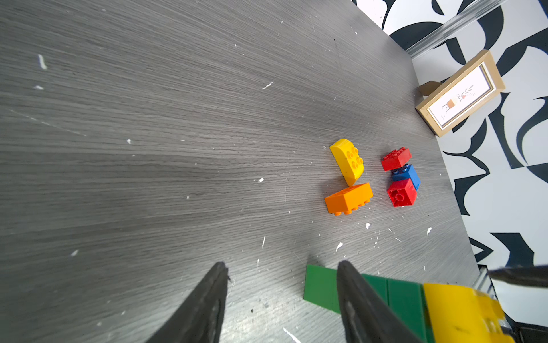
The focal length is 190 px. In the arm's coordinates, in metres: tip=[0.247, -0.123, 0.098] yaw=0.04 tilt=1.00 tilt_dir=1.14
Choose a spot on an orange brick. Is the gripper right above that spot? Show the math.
Orange brick: at (349, 199)
Spot straight below the gripper: (220, 263)
Offset right in the picture ≈ 0.138 m
Offset up in the picture ≈ 0.061 m
Picture right, in the arm's axes = (cos(yaw), sin(yaw)) = (cos(0.04), sin(0.04)) = (0.999, 0.040)
Picture up, in the arm's axes = (-sin(yaw), cos(yaw)) = (-0.040, 0.999)
Move = offset right · picture right + offset up · picture up = 0.138 · (0.999, 0.040) + 0.061 · (-0.040, 0.999) = (0.135, 0.066) m
Target = tip + move = (0.247, -0.123) + (0.135, 0.066) = (0.382, -0.057) m
Length of the move = √(0.135² + 0.066²) = 0.150 m
Lined up (within 0.02 m)? 0.150 ≥ 0.02, so no
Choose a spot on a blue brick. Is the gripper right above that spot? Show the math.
Blue brick: at (404, 173)
Spot straight below the gripper: (220, 263)
Offset right in the picture ≈ 0.327 m
Offset up in the picture ≈ 0.131 m
Picture right, in the arm's axes = (cos(yaw), sin(yaw)) = (cos(0.04), sin(0.04)) = (0.999, 0.040)
Picture up, in the arm's axes = (-sin(yaw), cos(yaw)) = (-0.040, 0.999)
Move = offset right · picture right + offset up · picture up = 0.327 · (0.999, 0.040) + 0.131 · (-0.040, 0.999) = (0.321, 0.144) m
Target = tip + move = (0.247, -0.123) + (0.321, 0.144) = (0.568, 0.021) m
Length of the move = √(0.321² + 0.144²) = 0.352 m
Lined up (within 0.02 m)? 0.352 ≥ 0.02, so no
